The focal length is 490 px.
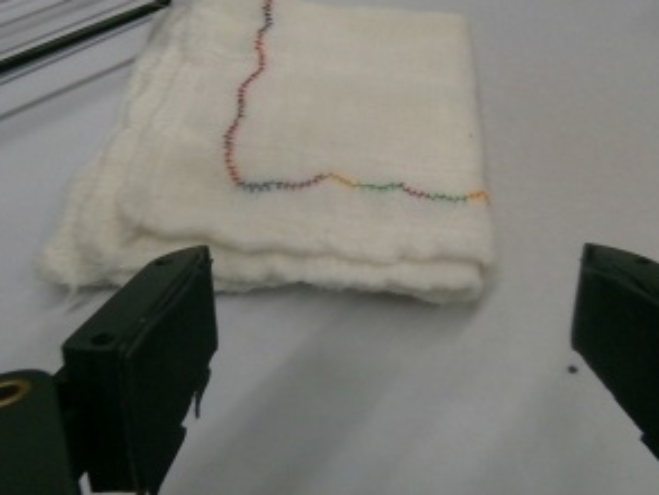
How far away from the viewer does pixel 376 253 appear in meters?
0.15

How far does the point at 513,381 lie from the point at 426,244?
0.163 ft

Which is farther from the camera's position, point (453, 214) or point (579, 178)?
point (579, 178)

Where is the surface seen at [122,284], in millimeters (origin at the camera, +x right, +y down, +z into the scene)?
(-64, 12, 153)

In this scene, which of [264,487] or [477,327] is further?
[477,327]

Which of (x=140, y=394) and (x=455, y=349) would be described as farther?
(x=455, y=349)

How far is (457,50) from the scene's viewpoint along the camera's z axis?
214mm

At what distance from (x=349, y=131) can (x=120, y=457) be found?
13.7 centimetres

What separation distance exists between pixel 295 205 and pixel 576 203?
113 millimetres

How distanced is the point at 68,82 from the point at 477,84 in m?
0.18

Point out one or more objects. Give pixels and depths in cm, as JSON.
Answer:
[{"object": "cloth", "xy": [338, 120], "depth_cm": 18.2}]

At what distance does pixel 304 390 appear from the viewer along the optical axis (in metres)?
0.14

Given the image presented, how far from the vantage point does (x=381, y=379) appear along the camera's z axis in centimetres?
14.6

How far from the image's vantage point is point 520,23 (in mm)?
258

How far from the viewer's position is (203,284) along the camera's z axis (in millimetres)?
90

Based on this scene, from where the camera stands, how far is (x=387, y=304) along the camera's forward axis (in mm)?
160

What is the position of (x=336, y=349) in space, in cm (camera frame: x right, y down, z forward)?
(0.2, 3.1, 15.0)

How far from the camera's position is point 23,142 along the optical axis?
0.19 meters
